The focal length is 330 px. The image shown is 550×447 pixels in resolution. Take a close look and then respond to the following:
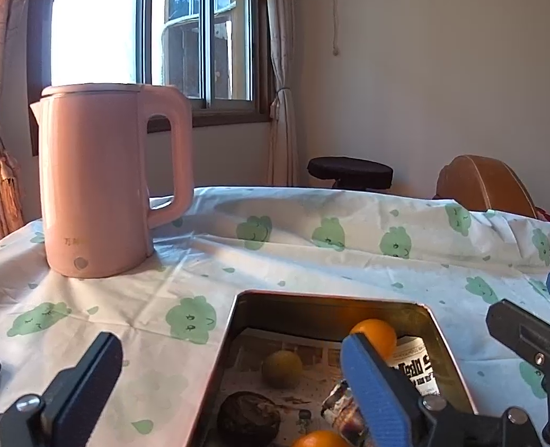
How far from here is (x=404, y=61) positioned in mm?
2143

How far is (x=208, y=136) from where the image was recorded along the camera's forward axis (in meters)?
1.708

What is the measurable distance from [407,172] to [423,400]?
2577 millimetres

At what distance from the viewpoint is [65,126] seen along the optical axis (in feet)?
0.876

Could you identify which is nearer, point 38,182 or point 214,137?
point 38,182

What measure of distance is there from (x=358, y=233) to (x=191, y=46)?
1.675 meters

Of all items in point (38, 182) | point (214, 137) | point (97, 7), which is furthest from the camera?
point (214, 137)

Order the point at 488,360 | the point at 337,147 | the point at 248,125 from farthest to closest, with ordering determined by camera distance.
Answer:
1. the point at 337,147
2. the point at 248,125
3. the point at 488,360

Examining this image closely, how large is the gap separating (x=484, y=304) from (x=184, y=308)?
327mm

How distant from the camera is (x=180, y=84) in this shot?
159.7cm

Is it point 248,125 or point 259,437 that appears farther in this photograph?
point 248,125

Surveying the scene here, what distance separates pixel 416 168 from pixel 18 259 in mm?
2551

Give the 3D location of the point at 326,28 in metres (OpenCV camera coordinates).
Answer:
(0.461, -1.578, 2.270)

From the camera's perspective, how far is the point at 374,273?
36.2 cm

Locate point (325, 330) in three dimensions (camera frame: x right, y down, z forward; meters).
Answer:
(0.042, 0.083, 0.245)

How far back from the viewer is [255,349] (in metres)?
0.231

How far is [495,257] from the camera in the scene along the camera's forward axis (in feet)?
1.292

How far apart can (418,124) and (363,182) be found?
766 millimetres

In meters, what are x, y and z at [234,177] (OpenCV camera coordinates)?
(-0.250, -0.290, 2.033)

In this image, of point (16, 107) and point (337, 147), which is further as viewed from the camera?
point (337, 147)

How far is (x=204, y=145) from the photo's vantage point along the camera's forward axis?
168.6cm

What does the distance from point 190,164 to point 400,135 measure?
2.335 metres

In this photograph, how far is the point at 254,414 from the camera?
0.503 ft
